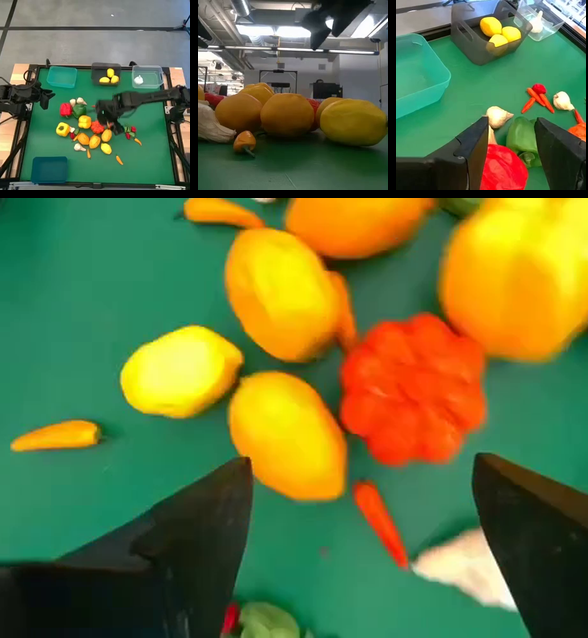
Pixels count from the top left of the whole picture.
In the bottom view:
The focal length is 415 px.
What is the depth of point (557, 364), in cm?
25.8
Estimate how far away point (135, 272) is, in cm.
27.1
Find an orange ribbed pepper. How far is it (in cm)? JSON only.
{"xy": [415, 386], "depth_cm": 20.9}
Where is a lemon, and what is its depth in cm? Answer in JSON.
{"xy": [287, 432], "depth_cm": 21.6}
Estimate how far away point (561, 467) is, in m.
0.26
